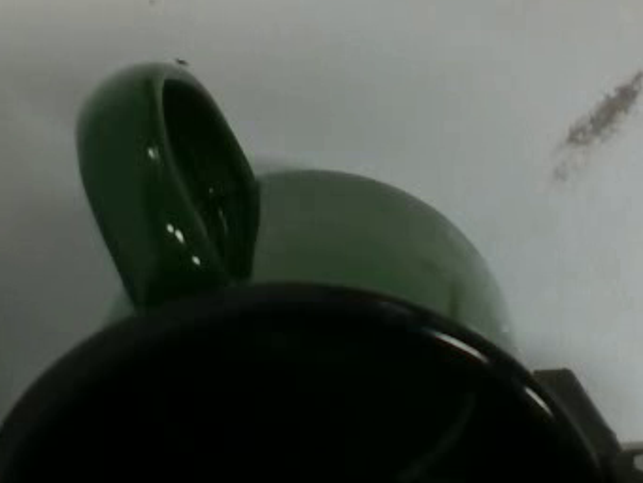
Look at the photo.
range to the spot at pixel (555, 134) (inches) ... 9.7
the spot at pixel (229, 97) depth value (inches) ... 9.8
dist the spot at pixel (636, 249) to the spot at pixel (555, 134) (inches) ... 1.2
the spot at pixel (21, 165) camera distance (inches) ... 9.9
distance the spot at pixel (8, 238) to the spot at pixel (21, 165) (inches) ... 0.6
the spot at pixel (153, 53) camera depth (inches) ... 9.8
